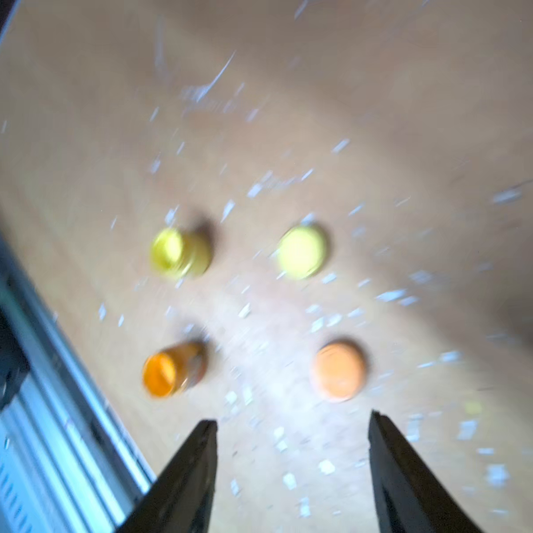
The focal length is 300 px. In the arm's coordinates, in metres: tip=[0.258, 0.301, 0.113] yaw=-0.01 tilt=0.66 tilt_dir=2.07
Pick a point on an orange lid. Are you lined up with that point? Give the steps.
Orange lid: at (338, 371)
Spot straight below the gripper: (343, 366)
Offset right in the picture ≈ -0.002 m
Offset up in the picture ≈ -0.003 m
Picture right, in the arm's axes = (cos(yaw), sin(yaw)) = (cos(-0.01), sin(-0.01)) = (1.000, -0.010)
Picture up, in the arm's axes = (-sin(yaw), cos(yaw)) = (0.010, 1.000)
Move = offset right · picture right + offset up · picture up = -0.002 · (1.000, -0.010) + (-0.003) · (0.010, 1.000) = (-0.002, -0.003) m
New position = tip + move = (0.258, 0.301) + (-0.002, -0.003) = (0.256, 0.298) m
Distance to move = √((-0.002)² + (-0.003)²) = 0.004 m
Lined up (within 0.02 m)? 0.004 < 0.02, so yes
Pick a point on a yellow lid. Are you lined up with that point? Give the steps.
Yellow lid: at (301, 251)
Spot straight below the gripper: (343, 366)
Offset right in the picture ≈ -0.027 m
Offset up in the picture ≈ 0.070 m
Picture right, in the arm's axes = (cos(yaw), sin(yaw)) = (cos(-0.01), sin(-0.01)) = (1.000, -0.010)
Picture up, in the arm's axes = (-sin(yaw), cos(yaw)) = (0.010, 1.000)
Move = offset right · picture right + offset up · picture up = -0.027 · (1.000, -0.010) + 0.070 · (0.010, 1.000) = (-0.026, 0.070) m
New position = tip + move = (0.258, 0.301) + (-0.026, 0.070) = (0.232, 0.371) m
Distance to move = √((-0.026)² + 0.070²) = 0.075 m
Lined up (within 0.02 m)? 0.075 ≥ 0.02, so no
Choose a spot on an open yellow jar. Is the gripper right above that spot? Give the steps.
Open yellow jar: at (179, 252)
Spot straight below the gripper: (343, 366)
Offset right in the picture ≈ -0.114 m
Offset up in the picture ≈ 0.070 m
Picture right, in the arm's axes = (cos(yaw), sin(yaw)) = (cos(-0.01), sin(-0.01)) = (1.000, -0.010)
Picture up, in the arm's axes = (-sin(yaw), cos(yaw)) = (0.010, 1.000)
Move = offset right · picture right + offset up · picture up = -0.114 · (1.000, -0.010) + 0.070 · (0.010, 1.000) = (-0.113, 0.071) m
New position = tip + move = (0.258, 0.301) + (-0.113, 0.071) = (0.145, 0.372) m
Distance to move = √((-0.113)² + 0.071²) = 0.133 m
Lined up (within 0.02 m)? 0.133 ≥ 0.02, so no
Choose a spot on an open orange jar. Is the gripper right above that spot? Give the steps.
Open orange jar: at (172, 369)
Spot straight below the gripper: (343, 366)
Offset right in the picture ≈ -0.115 m
Offset up in the picture ≈ -0.007 m
Picture right, in the arm's axes = (cos(yaw), sin(yaw)) = (cos(-0.01), sin(-0.01)) = (1.000, -0.010)
Picture up, in the arm's axes = (-sin(yaw), cos(yaw)) = (0.010, 1.000)
Move = offset right · picture right + offset up · picture up = -0.115 · (1.000, -0.010) + (-0.007) · (0.010, 1.000) = (-0.115, -0.006) m
New position = tip + move = (0.258, 0.301) + (-0.115, -0.006) = (0.143, 0.295) m
Distance to move = √((-0.115)² + (-0.006)²) = 0.115 m
Lined up (within 0.02 m)? 0.115 ≥ 0.02, so no
